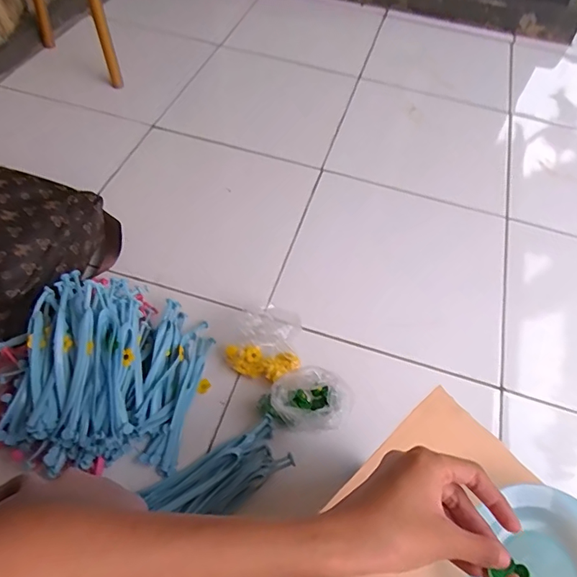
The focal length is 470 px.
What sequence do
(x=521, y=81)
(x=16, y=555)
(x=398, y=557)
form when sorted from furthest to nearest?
(x=521, y=81) > (x=398, y=557) > (x=16, y=555)

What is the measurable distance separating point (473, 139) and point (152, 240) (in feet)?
3.085

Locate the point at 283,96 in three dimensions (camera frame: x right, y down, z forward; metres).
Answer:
(-0.013, -0.538, 1.302)

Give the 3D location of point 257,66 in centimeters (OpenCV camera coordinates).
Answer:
(-8.2, -59.4, 124.8)

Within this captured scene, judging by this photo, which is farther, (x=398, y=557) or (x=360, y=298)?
(x=360, y=298)

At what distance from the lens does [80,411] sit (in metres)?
0.570

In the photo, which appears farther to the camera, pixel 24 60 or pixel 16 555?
pixel 24 60

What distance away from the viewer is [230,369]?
703 mm

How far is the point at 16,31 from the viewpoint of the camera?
3.393ft

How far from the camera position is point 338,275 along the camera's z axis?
0.874 m

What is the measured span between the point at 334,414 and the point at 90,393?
31.0 centimetres

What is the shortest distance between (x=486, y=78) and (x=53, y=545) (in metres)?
1.432

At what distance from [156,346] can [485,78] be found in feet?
3.818

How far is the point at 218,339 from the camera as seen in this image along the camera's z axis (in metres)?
0.738

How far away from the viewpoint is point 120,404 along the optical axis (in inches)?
23.54

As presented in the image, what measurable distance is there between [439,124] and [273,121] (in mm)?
473

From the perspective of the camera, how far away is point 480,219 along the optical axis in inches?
35.77

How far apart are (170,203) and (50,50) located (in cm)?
55.9

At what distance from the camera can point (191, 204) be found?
0.937m

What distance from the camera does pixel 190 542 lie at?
0.240 meters

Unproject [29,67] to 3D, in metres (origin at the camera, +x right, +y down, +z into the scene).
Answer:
(-0.604, -0.516, 1.086)

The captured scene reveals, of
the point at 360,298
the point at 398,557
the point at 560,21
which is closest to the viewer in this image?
the point at 398,557
